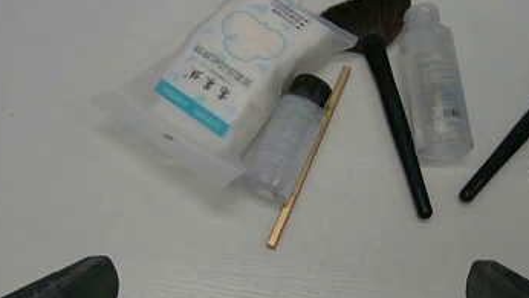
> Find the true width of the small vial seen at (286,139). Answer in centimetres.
3.3
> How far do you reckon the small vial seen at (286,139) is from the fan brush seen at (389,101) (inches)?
3.4
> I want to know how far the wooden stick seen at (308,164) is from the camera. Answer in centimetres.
41.7
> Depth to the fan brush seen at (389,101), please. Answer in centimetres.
43.7
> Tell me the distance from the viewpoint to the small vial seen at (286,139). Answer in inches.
15.8
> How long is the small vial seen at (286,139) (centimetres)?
9.4
